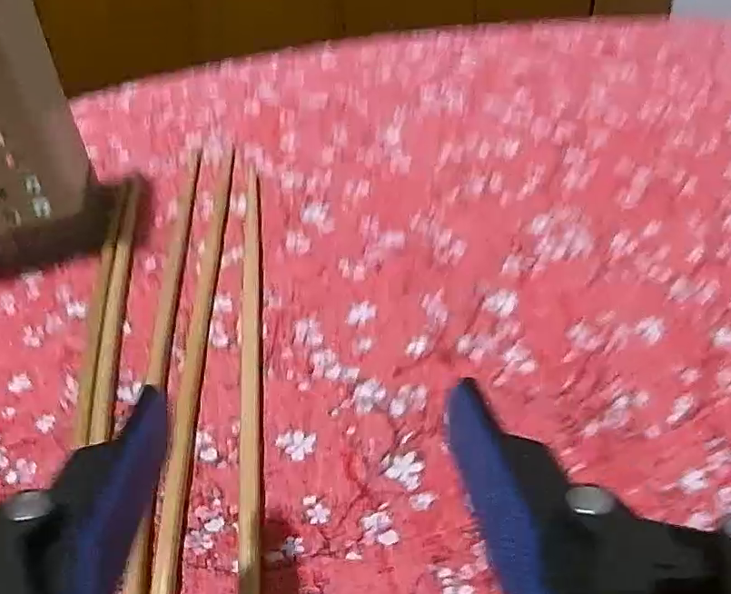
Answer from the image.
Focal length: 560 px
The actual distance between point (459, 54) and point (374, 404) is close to 28.1cm.
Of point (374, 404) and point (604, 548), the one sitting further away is point (374, 404).
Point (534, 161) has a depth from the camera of 28.2cm.
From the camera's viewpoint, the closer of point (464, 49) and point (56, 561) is point (56, 561).
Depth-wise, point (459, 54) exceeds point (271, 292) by 13.8cm.
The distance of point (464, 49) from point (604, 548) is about 37.6cm.
